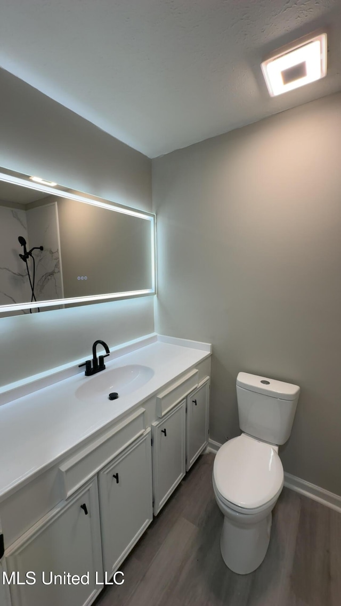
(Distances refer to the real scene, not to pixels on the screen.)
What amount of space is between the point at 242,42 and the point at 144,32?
16.2 inches

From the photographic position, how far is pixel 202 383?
1.78 m

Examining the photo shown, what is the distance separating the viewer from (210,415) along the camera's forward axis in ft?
6.48

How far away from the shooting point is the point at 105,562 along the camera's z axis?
1.08 meters

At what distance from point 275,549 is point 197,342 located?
1.26 metres

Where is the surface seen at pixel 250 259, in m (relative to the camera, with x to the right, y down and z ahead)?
(0.55, -0.30, 1.63)

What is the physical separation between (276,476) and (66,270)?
160 cm

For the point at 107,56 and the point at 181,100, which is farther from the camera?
the point at 181,100

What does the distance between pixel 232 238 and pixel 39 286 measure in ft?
4.16

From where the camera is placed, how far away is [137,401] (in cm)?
118

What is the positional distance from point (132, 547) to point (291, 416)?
3.73 feet

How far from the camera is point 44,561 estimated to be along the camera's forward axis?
84cm

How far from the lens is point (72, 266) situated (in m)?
1.45

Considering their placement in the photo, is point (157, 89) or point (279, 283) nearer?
point (157, 89)

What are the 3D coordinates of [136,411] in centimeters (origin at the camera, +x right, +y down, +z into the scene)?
(-17, 54, 120)

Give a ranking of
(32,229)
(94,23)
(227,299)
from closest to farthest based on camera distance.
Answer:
(94,23) < (32,229) < (227,299)

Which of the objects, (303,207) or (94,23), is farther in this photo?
(303,207)

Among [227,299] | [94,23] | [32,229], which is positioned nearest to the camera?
[94,23]

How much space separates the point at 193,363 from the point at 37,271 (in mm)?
1109

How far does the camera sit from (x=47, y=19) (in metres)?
0.91

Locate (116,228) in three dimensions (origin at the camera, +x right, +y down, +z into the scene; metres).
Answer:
(-0.40, -0.55, 1.75)

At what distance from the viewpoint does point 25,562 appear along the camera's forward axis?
78 centimetres

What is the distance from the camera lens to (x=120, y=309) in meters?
1.83
